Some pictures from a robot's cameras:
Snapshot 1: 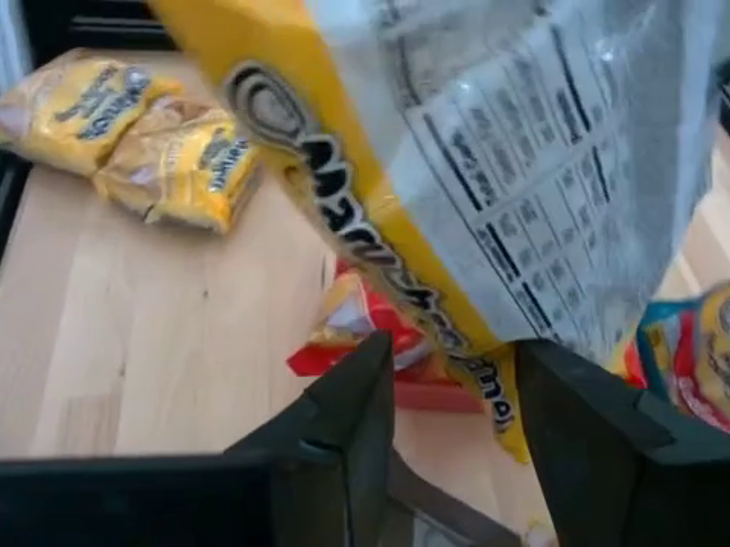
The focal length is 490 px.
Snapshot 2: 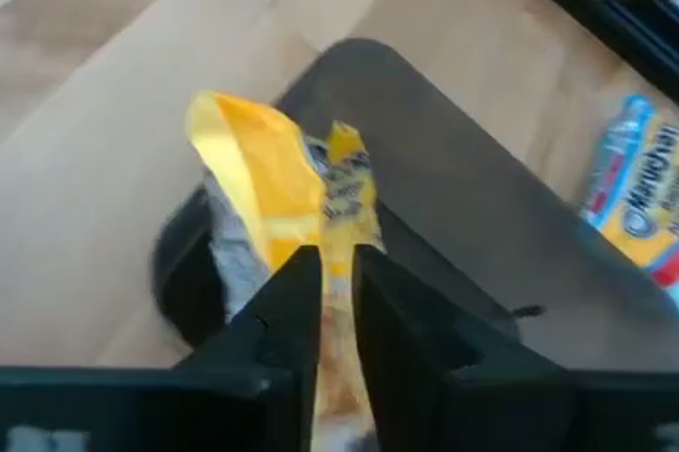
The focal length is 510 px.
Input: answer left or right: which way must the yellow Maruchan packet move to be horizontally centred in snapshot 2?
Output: left
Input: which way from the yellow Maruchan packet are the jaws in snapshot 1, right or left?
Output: right
